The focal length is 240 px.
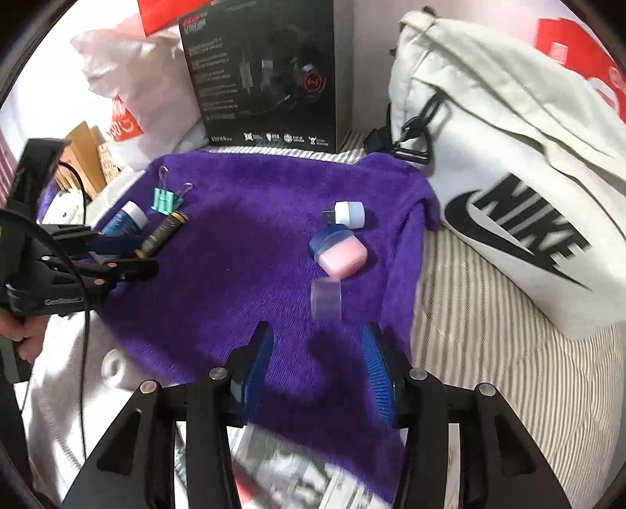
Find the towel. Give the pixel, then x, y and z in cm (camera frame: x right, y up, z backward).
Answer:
(242,243), at (-6.6, 1.9, -19.9)

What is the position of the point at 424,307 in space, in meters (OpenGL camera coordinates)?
(0.078, -0.031, -0.164)

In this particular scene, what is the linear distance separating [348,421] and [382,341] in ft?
0.204

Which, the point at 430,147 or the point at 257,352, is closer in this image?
the point at 257,352

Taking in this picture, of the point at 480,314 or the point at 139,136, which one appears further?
the point at 139,136

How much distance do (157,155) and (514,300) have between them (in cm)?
50.0

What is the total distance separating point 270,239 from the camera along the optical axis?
0.200m

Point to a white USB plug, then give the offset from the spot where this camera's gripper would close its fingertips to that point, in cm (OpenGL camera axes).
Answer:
(346, 213), offset (2.1, 7.7, -5.7)

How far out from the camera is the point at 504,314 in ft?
0.504

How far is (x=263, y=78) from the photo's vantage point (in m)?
0.219

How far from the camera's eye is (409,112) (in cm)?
15.5

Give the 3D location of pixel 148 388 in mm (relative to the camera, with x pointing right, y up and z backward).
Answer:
(-59, -42, -60)

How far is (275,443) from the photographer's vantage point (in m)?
0.115

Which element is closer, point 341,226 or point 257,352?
point 257,352

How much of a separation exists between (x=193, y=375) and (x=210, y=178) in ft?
0.704

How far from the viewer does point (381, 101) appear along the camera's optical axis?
0.281 metres

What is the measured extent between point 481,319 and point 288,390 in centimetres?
15.0

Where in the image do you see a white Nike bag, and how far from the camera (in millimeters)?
(509, 176), 116 millimeters

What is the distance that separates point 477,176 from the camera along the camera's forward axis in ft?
0.446

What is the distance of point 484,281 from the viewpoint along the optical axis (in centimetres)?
17.3

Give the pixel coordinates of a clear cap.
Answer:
(327, 300)
